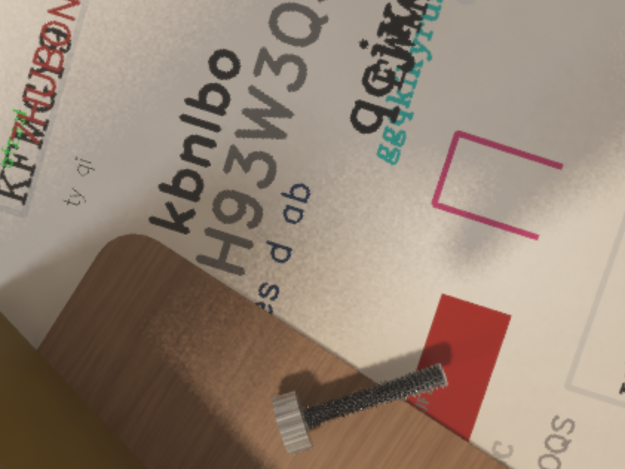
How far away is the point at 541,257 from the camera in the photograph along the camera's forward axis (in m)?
0.22

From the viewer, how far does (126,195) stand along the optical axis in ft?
0.70

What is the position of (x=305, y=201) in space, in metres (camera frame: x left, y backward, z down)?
(0.003, -0.215, -0.011)

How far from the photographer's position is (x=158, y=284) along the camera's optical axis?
21.1 cm

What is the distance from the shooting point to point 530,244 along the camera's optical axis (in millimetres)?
217

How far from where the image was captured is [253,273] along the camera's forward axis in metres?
0.21

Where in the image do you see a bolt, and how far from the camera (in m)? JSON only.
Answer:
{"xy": [302, 420], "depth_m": 0.193}

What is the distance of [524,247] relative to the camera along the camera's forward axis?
21.7 centimetres

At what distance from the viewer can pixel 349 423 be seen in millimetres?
213

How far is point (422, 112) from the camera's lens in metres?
0.22

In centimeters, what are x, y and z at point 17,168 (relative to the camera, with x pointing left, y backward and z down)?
(9.8, -21.2, -2.2)
